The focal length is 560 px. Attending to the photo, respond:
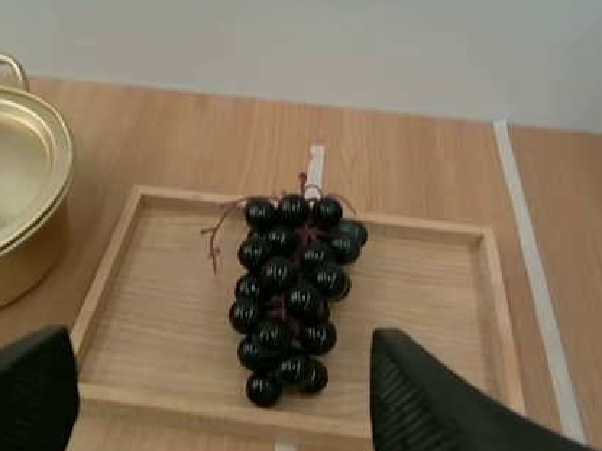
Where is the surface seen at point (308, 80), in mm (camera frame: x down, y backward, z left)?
(-129, -494, -7)

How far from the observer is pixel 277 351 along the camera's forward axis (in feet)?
0.957

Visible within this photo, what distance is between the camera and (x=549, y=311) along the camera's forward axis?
38.2 cm

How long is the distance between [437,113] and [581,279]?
0.625 ft

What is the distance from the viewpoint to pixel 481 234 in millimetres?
393

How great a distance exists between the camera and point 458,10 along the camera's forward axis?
43.1 cm

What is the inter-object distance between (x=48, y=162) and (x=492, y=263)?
296 mm

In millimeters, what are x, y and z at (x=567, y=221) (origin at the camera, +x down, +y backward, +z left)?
(-3, -436, -205)

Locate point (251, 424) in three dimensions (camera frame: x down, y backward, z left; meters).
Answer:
(0.106, -0.302, 0.027)

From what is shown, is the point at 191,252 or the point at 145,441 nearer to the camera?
the point at 145,441

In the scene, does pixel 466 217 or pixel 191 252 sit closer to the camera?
pixel 191 252

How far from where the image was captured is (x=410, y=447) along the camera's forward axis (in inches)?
3.64

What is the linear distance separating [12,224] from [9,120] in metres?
0.103

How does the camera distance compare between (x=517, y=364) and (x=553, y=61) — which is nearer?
(x=517, y=364)

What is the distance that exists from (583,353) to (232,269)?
23.3 cm

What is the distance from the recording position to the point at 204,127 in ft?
1.587

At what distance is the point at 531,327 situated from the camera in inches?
14.71

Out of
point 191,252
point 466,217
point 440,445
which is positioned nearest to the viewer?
point 440,445

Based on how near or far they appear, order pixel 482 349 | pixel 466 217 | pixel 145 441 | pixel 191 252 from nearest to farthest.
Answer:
pixel 145 441
pixel 482 349
pixel 191 252
pixel 466 217

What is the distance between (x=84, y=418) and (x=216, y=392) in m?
0.075

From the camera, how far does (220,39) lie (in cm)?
47.0

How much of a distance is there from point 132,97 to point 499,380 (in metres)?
0.382

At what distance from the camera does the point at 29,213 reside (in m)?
0.315
